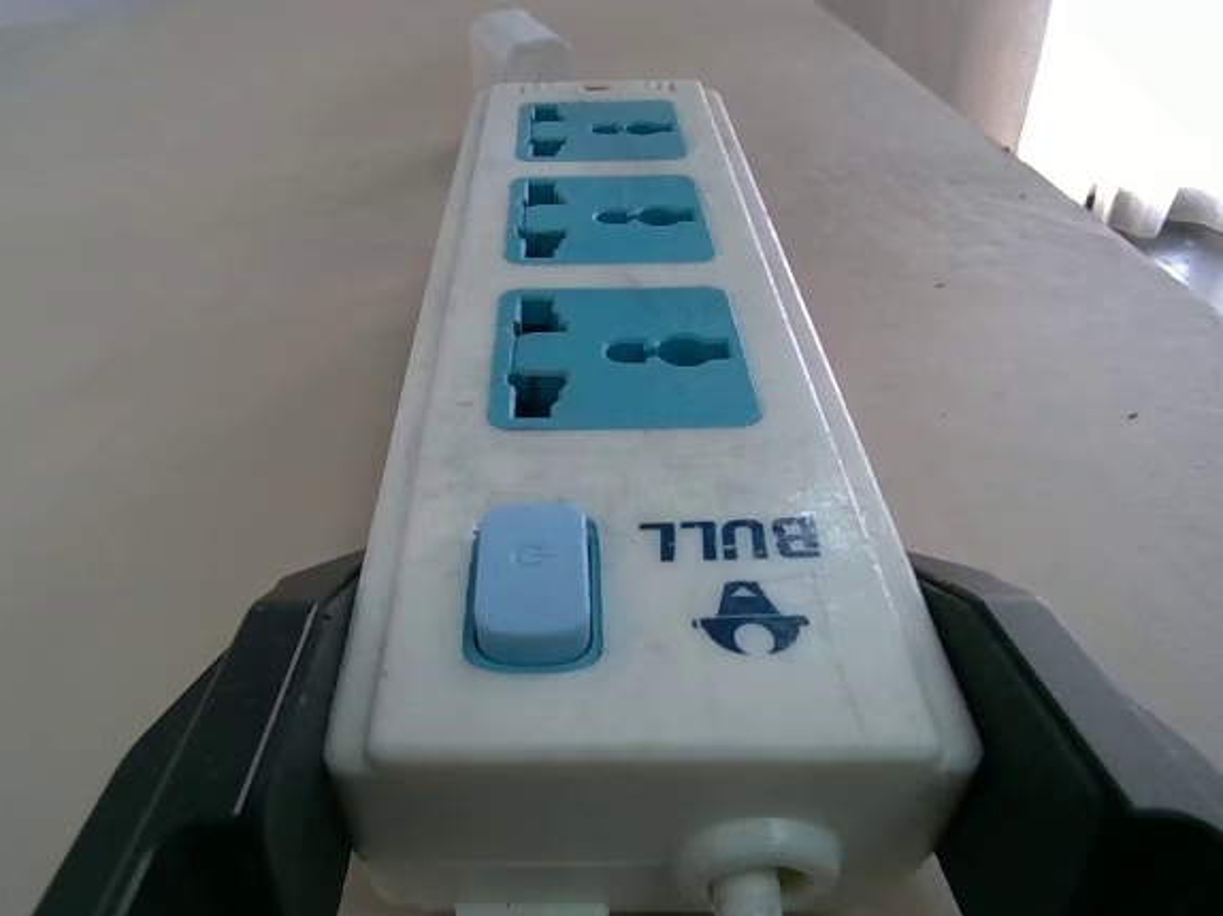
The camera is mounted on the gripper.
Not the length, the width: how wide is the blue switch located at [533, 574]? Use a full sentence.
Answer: For the blue switch located at [533, 574], the width is 1.1 centimetres.
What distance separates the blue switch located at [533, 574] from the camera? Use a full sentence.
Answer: The camera is separated from the blue switch located at [533, 574] by 7.9 centimetres.
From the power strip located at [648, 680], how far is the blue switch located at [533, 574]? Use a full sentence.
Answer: distance from the power strip located at [648, 680] to the blue switch located at [533, 574] is roughly 1.4 centimetres
